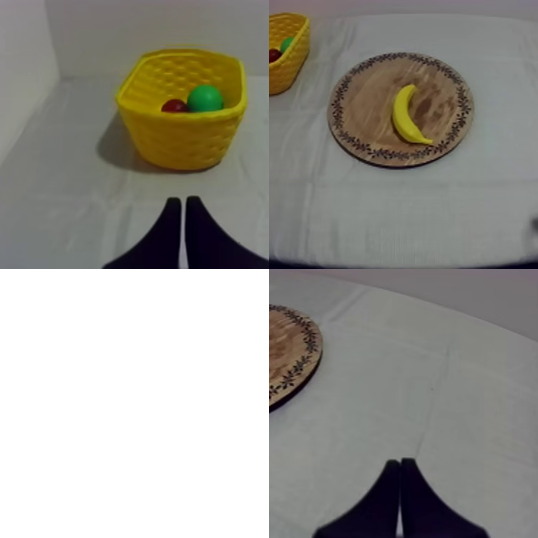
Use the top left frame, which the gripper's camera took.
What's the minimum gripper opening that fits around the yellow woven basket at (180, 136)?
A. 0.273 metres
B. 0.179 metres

B. 0.179 metres

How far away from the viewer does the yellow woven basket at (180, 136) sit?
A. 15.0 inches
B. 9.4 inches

A. 15.0 inches

